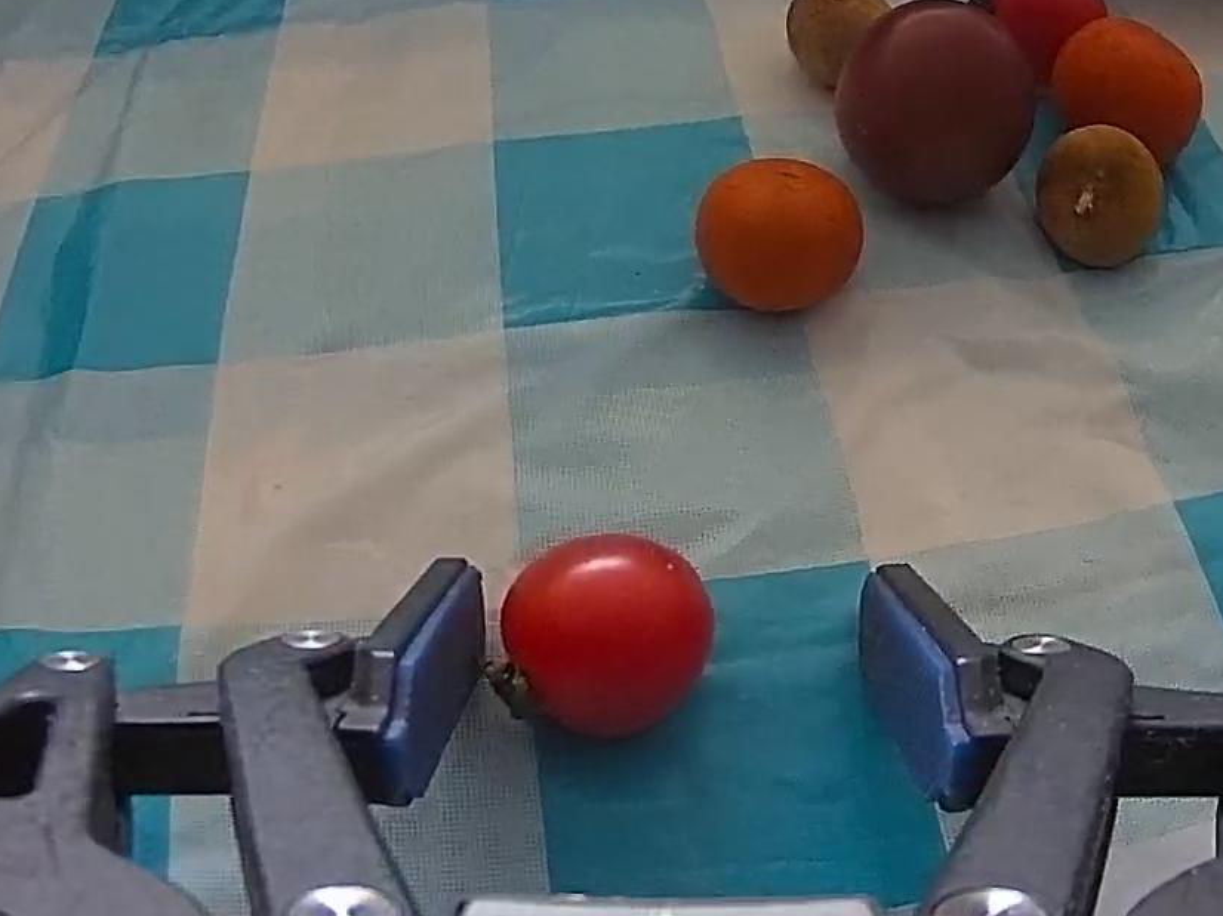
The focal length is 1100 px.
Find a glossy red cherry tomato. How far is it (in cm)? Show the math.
Location: (609, 634)
Edges: (498, 637), (714, 637)
Apparent span = 714 − 498 = 216 px
True span ≈ 2.9 cm
Depth = focal length × true span / apparent span = 1100 × 2.9 / 216 = 14.8 cm
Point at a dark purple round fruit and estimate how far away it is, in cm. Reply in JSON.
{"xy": [935, 104], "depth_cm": 20.0}
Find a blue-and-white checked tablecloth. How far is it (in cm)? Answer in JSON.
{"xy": [299, 224], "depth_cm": 21.8}
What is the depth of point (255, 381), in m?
0.19
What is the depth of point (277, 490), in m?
0.18
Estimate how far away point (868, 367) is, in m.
0.19
